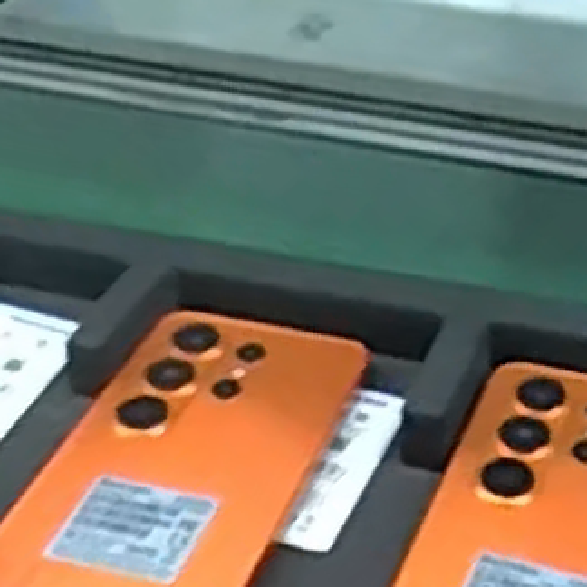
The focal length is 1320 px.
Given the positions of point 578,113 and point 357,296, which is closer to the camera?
point 357,296

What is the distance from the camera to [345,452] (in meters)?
0.419

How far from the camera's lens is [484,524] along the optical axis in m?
0.373

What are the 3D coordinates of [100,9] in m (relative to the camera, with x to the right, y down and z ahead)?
(-0.160, -0.237, 1.149)

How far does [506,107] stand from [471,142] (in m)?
0.043

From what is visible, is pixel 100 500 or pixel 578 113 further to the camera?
pixel 578 113

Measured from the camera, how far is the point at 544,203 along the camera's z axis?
2.969 ft

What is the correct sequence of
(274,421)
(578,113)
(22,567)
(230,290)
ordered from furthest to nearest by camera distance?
(578,113) > (230,290) > (274,421) > (22,567)

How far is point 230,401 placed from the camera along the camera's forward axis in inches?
16.84

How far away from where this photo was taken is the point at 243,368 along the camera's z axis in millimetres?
440

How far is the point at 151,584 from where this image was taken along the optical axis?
0.366 meters

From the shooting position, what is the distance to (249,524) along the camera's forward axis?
379mm

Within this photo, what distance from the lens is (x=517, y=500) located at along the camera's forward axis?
14.91 inches

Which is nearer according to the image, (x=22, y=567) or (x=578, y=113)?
(x=22, y=567)

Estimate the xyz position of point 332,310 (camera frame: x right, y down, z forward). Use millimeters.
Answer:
(13, 6, 453)

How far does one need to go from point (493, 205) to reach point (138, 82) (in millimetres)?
322

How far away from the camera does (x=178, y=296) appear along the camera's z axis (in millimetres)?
466

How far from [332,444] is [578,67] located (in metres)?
0.652

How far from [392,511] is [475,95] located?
63.5 centimetres

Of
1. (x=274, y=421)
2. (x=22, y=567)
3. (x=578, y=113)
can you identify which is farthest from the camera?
(x=578, y=113)

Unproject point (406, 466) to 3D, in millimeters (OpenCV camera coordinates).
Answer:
(35, 54, 408)

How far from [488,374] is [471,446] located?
3.4cm

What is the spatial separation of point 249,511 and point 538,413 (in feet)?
0.314
